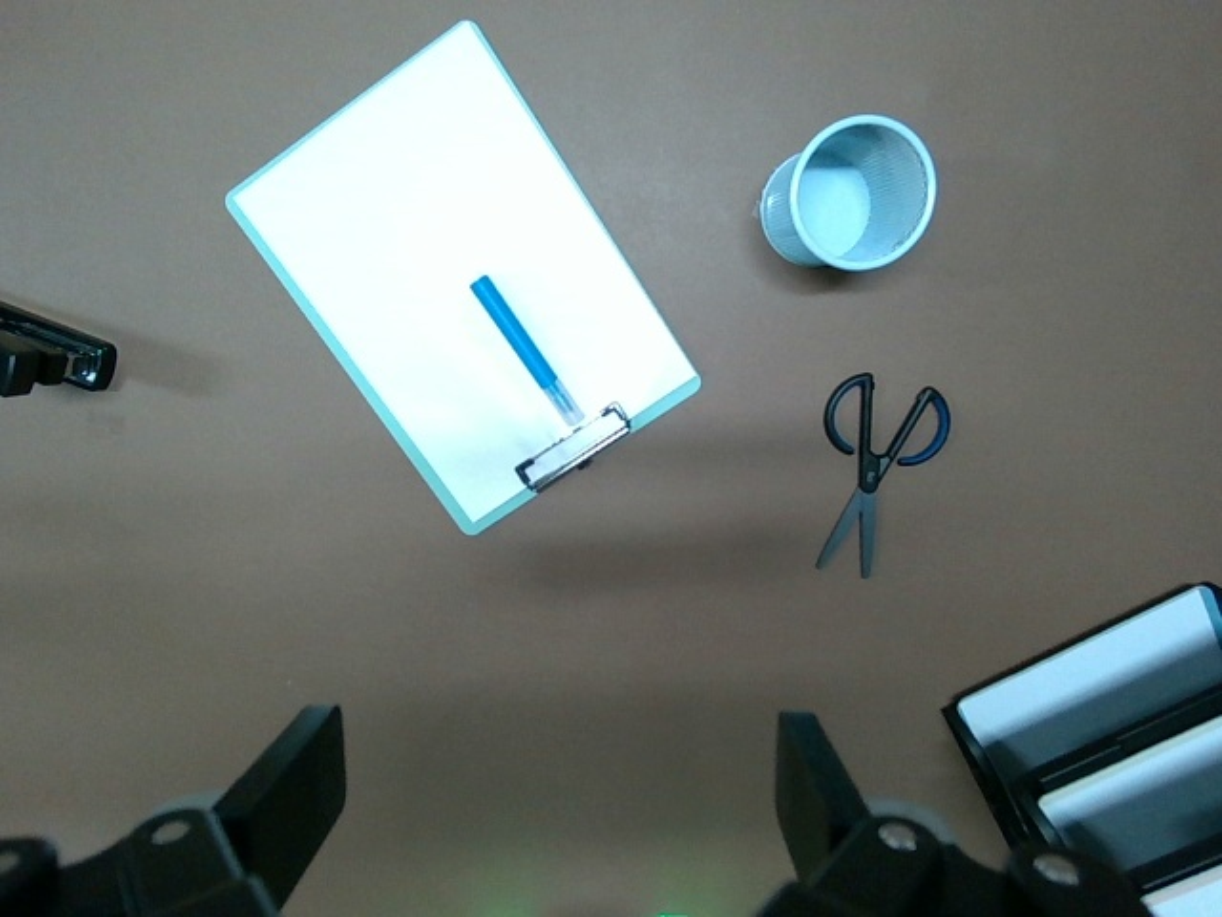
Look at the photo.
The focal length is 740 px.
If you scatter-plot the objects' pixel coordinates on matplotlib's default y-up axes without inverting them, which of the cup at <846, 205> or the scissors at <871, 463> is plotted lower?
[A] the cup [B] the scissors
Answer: [A]
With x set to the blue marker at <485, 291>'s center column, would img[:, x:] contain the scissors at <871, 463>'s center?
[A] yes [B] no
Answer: [A]
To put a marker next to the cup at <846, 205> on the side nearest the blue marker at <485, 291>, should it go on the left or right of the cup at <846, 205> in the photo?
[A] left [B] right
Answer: [A]
